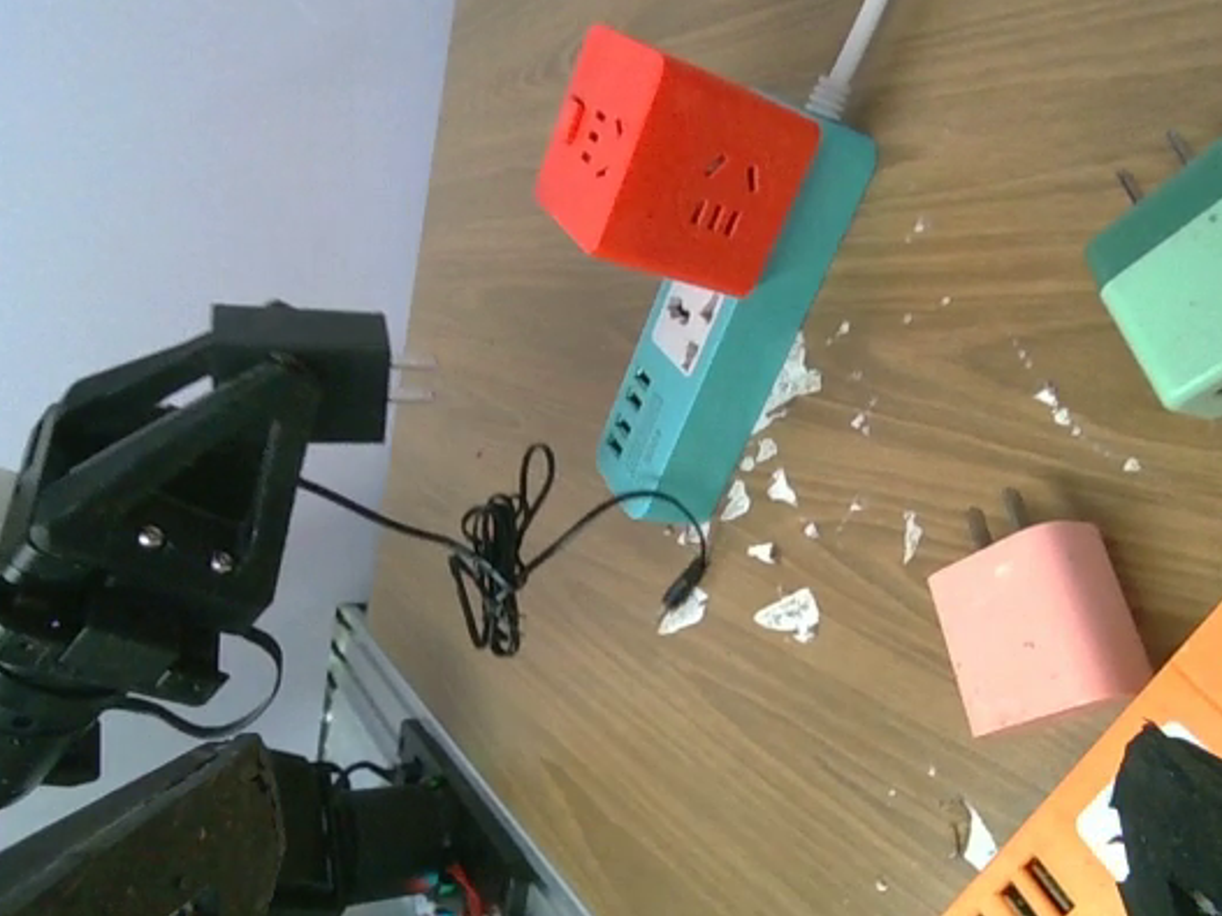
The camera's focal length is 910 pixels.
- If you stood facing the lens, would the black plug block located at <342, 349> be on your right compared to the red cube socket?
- Yes.
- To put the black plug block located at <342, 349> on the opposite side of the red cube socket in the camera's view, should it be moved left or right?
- Right.
